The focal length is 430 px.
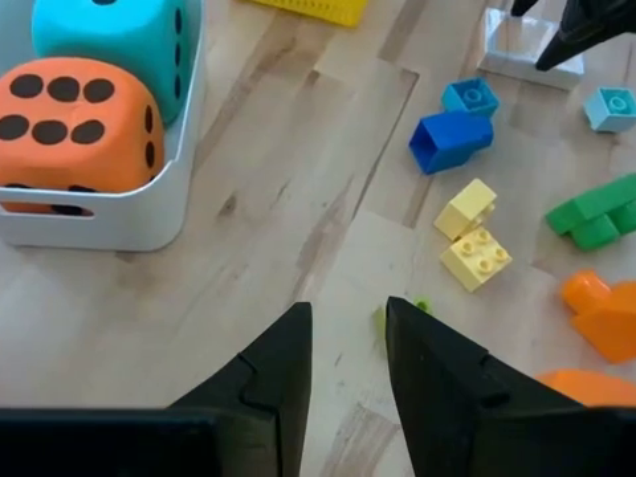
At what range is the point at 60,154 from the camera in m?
0.213

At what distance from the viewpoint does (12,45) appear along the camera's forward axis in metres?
0.286

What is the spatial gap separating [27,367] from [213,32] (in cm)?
30.5

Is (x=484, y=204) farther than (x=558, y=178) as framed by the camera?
No

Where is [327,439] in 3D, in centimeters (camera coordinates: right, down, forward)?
(0.6, 11.6, 24.5)

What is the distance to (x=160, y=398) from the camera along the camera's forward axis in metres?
0.245

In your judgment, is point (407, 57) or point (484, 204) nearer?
point (484, 204)

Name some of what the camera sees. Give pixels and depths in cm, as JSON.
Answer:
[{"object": "green block", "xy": [600, 211], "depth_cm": 30.0}]

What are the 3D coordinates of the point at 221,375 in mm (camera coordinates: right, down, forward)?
(-15, 22, 67)

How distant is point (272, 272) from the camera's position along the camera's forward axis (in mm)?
287

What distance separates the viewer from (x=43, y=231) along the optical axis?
0.253 metres

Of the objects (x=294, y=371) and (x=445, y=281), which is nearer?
(x=294, y=371)

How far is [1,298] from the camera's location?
10.22 inches

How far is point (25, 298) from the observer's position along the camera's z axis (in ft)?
0.857

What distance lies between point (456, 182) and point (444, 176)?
10mm

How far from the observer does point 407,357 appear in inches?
3.50

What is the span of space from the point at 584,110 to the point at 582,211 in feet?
0.473

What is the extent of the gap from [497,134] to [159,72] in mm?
271
